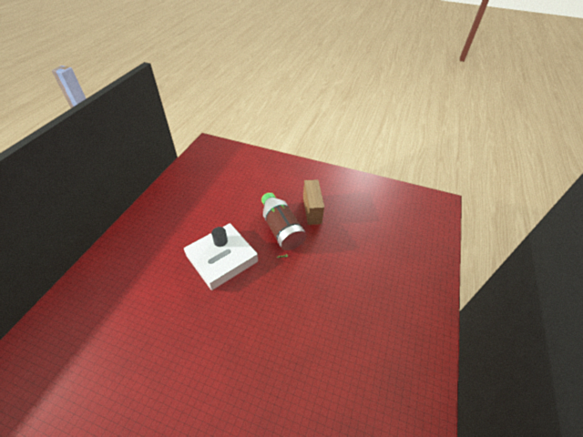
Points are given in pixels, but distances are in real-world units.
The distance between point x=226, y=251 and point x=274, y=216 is 0.118 metres.
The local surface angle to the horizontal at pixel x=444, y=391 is 0 deg.
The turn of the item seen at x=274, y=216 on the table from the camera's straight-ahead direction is 27 deg.
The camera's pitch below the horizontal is 48 deg.
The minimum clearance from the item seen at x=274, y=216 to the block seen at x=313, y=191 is 0.030 metres.
